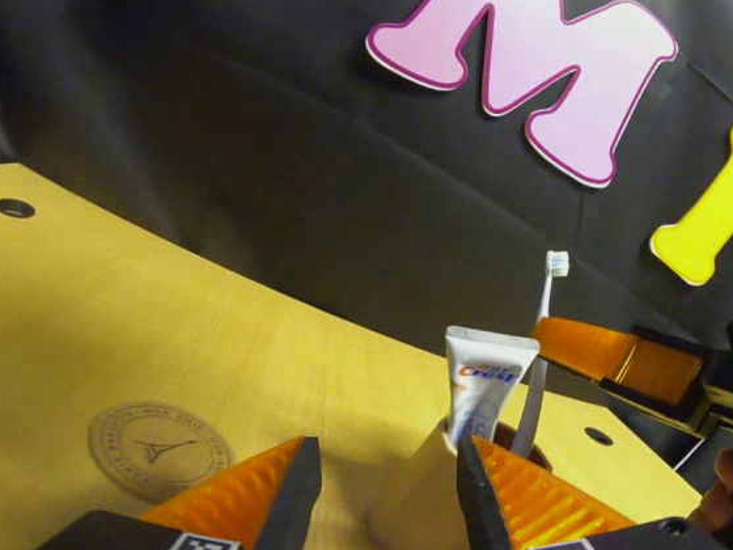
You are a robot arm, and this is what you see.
<question>How far does the camera sit from the beige cup at 410,512?
A. 21.2 centimetres
B. 13.8 centimetres</question>
<answer>A</answer>
<question>How far does the camera sit from the white toothpaste tube at 484,392?
A. 13.3 centimetres
B. 8.3 centimetres
C. 21.3 centimetres</question>
<answer>C</answer>
<question>How far does the camera sit from the round brown coaster at 160,448?
A. 33.1 centimetres
B. 21.9 centimetres</question>
<answer>B</answer>
<question>How far does the camera sit from the spot at pixel 153,330?
A. 21.4 centimetres
B. 33.0 centimetres</question>
<answer>B</answer>
<question>How far does the camera sit from the spot at pixel 60,136?
A. 42.7 centimetres
B. 79.2 centimetres</question>
<answer>A</answer>
<question>How far does the camera sit from the spot at pixel 309,238?
A. 52.4 centimetres
B. 220.4 centimetres
C. 107.4 centimetres</question>
<answer>A</answer>
